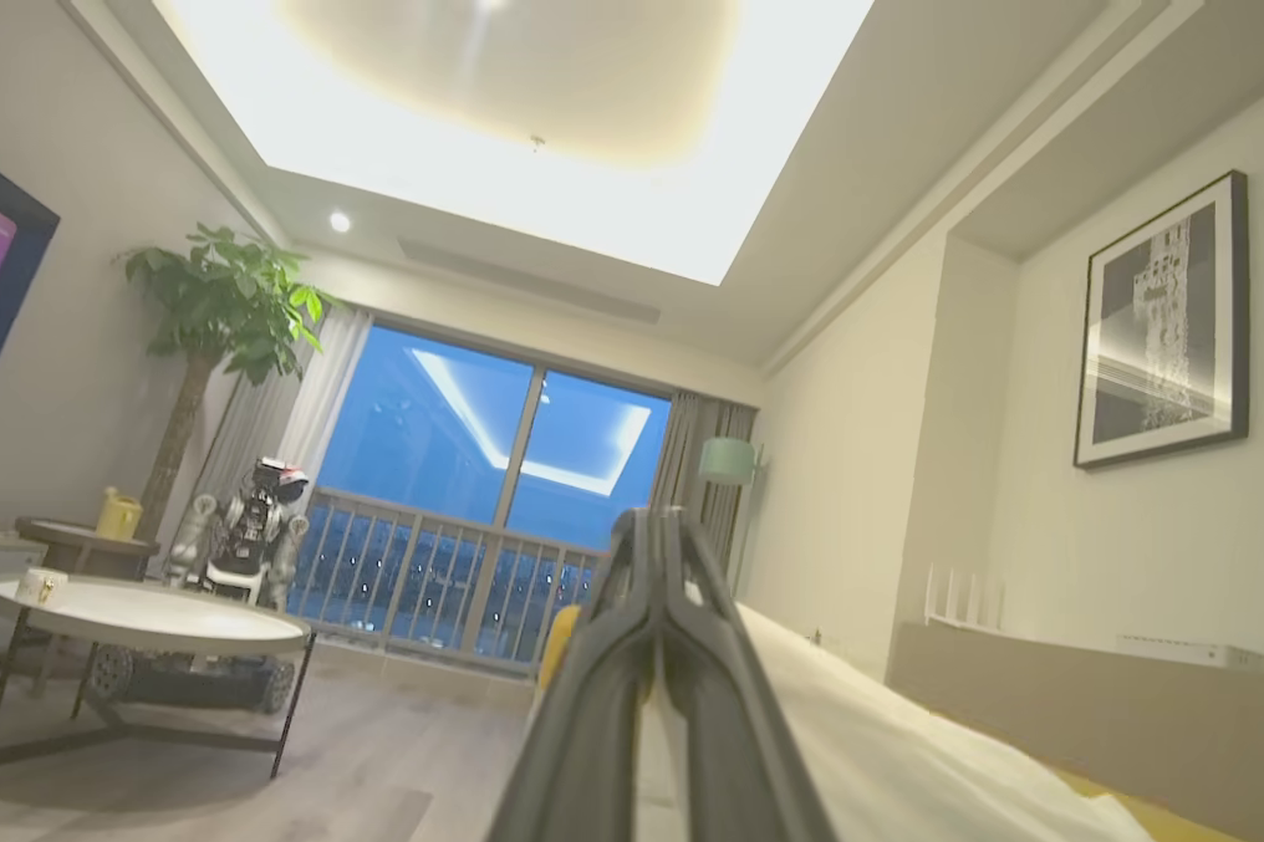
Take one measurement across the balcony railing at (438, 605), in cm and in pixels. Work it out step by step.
Actual size ≈ 68.8 cm
Edges: (427, 653), (458, 520)
Apparent size = √((458 − 427)² + (653 − 520)²) = 137 px
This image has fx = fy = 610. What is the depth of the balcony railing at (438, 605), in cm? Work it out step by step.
Distance from the camera = focal length × actual size / apparent size = 610 × 68.8 / 137 = 306.3 cm
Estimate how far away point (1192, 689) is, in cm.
86.2
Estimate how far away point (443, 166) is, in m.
2.612
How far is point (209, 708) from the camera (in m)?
1.974
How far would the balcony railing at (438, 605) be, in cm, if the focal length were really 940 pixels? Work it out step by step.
Distance from the camera = focal length × actual size / apparent size = 940 × 68.8 / 137 = 472.1 cm
